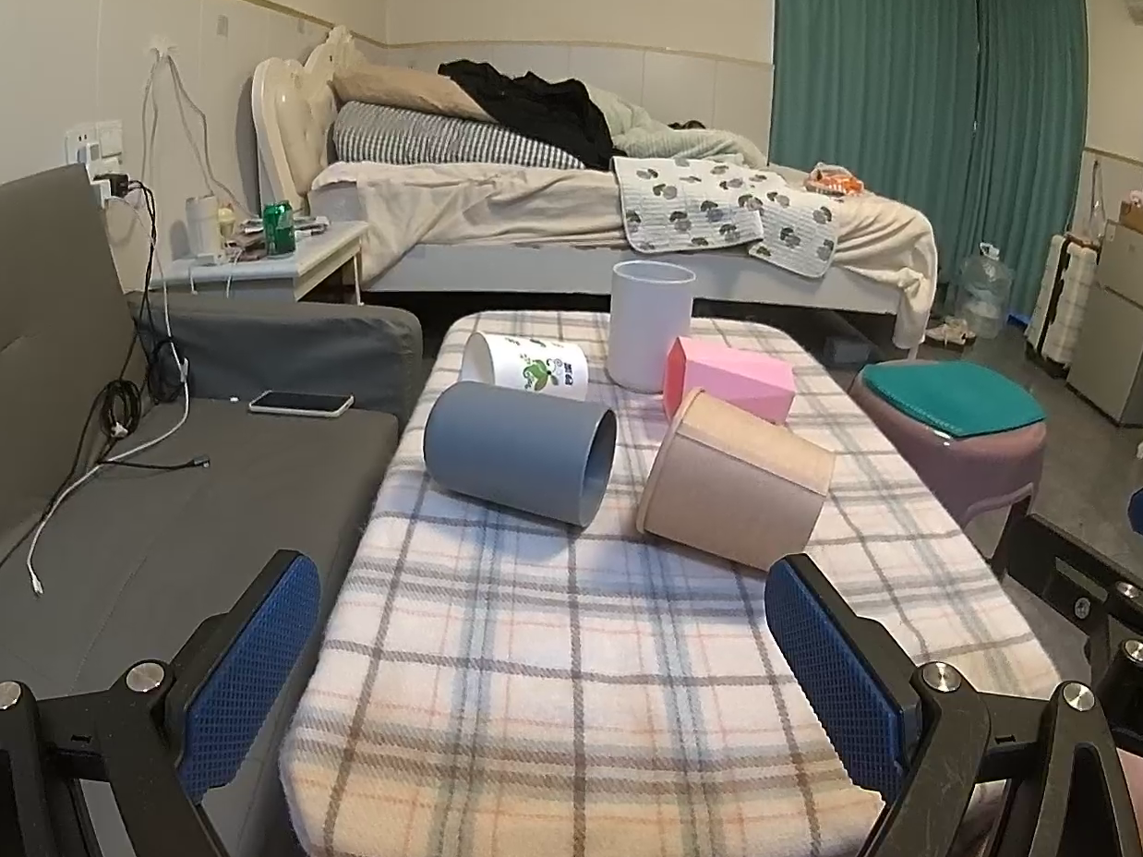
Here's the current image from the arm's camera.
Q1. If this photo were flipped vertically, which side of the white cup near (651, 297) would the phone near (276, 402) appear on, right or left?
A1. left

Q2. Which direction, right or left, is a sideways-moving arm going if it passes over the phone near (276, 402) before the white cup near (651, 297)?
A2. right

Q3. Reading the picture as a north-up map, is the tan cup near (738, 489) further south than the white cup near (651, 297)?
A3. yes

Q4. Suppose a cable pulls the white cup near (651, 297) and the phone near (276, 402) toward the lens at the same speed. Does the phone near (276, 402) arrive first?
A4. no

Q5. At a constant speed, which of the tan cup near (738, 489) or the white cup near (651, 297) would the camera reach later if heading straight for it?
A5. the white cup

Q6. Would a student be correct in claiming the camera is closer to the tan cup near (738, 489) than to the phone near (276, 402)?
A6. yes

